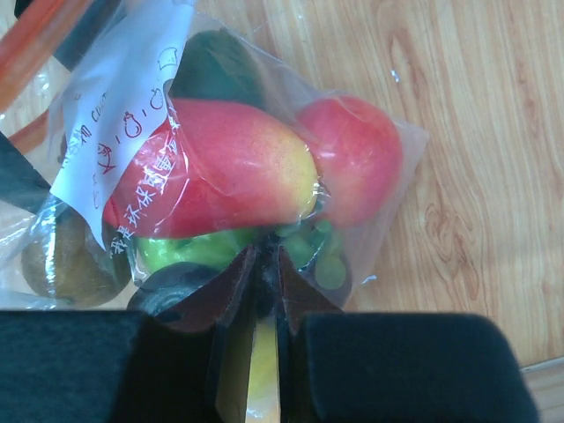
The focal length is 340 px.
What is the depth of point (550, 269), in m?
0.26
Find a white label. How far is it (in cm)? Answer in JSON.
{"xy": [115, 106], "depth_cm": 12.9}
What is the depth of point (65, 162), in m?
0.12
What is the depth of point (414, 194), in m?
0.26
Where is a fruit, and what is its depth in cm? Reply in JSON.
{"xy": [241, 171], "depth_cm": 14.6}
